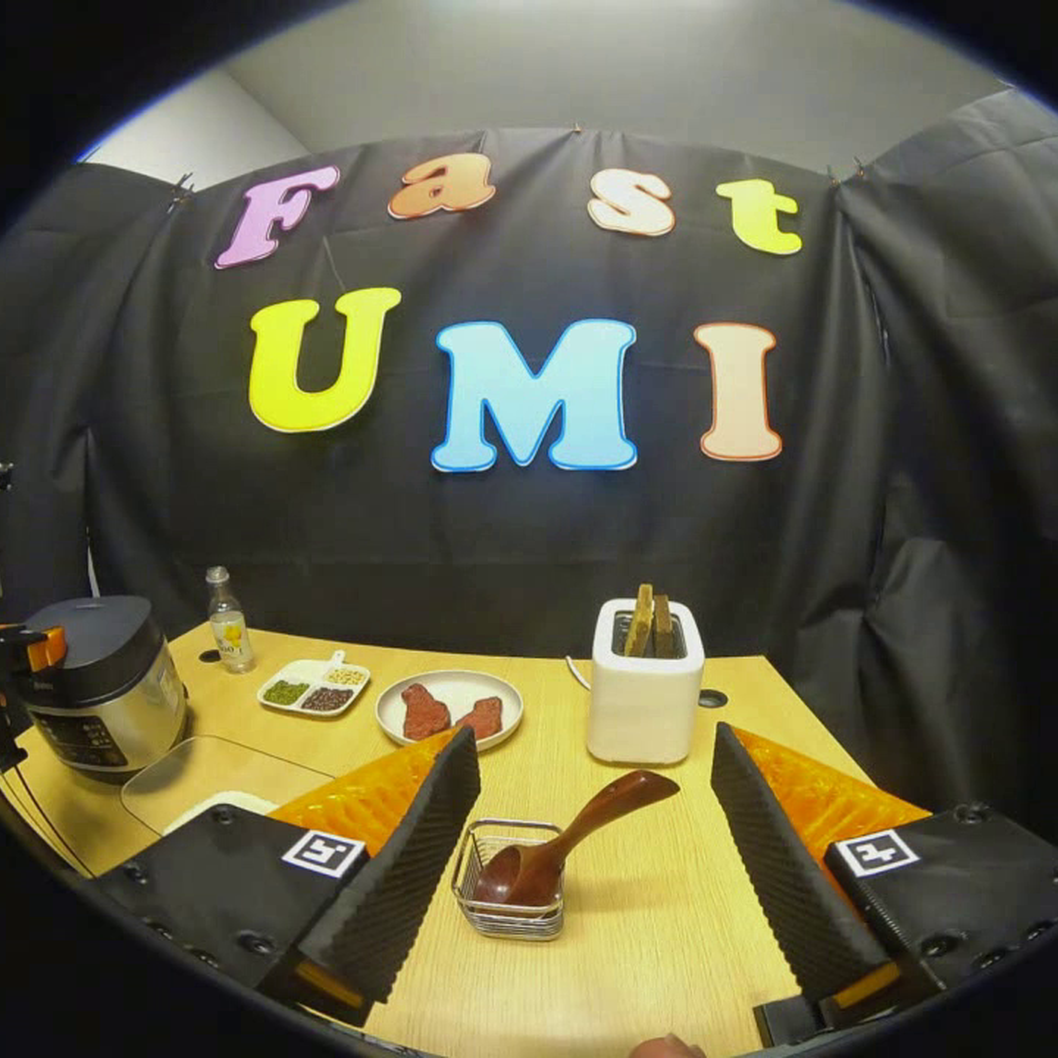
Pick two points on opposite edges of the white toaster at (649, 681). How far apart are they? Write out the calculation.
Actual span ≈ 11.4 cm
Opposite edges: (591, 679), (700, 684)
Span in the image = sqrt((700 - 591)^2 + (684 - 679)^2) = 109 px
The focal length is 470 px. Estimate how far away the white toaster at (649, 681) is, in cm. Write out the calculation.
Depth = focal length * actual span / span in the image = 470 * 11.4 / 109 = 49.2 cm
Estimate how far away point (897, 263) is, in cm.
69.1
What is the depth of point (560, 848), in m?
0.240
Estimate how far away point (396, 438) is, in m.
0.767
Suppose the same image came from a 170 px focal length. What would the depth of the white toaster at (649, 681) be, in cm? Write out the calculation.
Depth = focal length * actual span / span in the image = 170 * 11.4 / 109 = 17.8 cm
